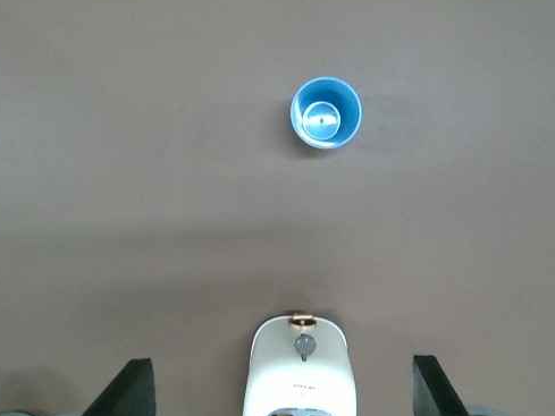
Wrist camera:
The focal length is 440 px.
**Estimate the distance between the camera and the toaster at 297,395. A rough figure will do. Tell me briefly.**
I'd say 52 cm.

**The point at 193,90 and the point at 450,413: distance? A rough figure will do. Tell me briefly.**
Close to 57 cm.

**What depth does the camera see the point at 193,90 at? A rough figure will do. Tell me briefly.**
Roughly 62 cm from the viewpoint.

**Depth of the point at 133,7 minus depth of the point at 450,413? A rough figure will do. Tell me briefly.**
50 cm farther.

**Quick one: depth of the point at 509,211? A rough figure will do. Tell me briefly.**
About 61 cm from the camera.

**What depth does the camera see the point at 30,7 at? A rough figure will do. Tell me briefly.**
About 62 cm.

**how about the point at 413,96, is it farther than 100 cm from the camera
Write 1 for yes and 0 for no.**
0

